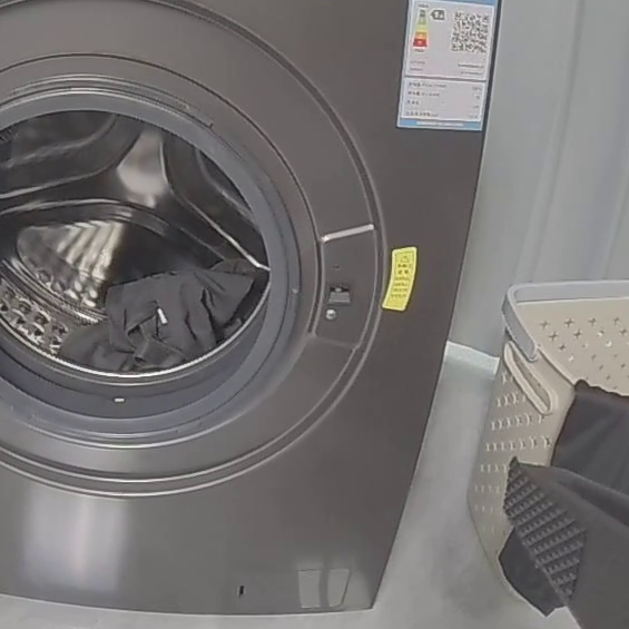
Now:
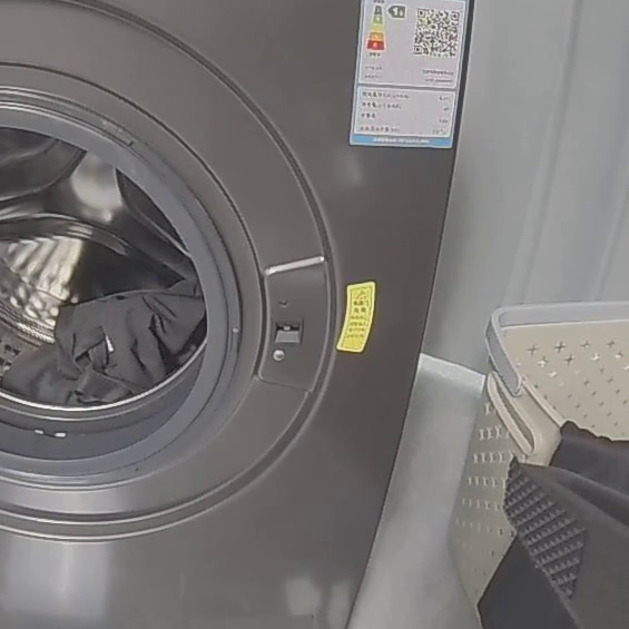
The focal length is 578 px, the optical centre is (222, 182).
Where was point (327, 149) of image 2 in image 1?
[378, 130]
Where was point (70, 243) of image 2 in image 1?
[111, 228]
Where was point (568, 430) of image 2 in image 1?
[581, 388]
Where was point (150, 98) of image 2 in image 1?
[227, 86]
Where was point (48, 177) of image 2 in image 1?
[97, 165]
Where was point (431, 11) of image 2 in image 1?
[466, 15]
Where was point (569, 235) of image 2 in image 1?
[574, 224]
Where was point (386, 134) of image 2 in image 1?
[428, 118]
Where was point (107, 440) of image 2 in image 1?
[166, 401]
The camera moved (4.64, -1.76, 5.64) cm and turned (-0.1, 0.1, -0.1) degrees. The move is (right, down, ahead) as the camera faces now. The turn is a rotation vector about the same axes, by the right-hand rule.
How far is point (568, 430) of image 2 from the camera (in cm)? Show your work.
Same point in image 1: (581, 388)
Lens distortion: too large to triangulate
Depth by eye ≈ 44.0 cm
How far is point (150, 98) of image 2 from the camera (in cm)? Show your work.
Same point in image 1: (227, 86)
Lens distortion: small
Without the rotation = (227, 86) rotated by (0.1, -0.1, 0.1) degrees = (226, 85)
Disparity in x = 226 − 150 = 76 px
Pixels from centre = 226 − 222 = 4 px
Depth = (focal length × move right − pixels from centre × move ahead) / disparity = (578 × 4.64 − 4 × 5.64) / 76 = (2681.92 − 22.56) / 76 = 2659.36 / 76 = 35.0 cm
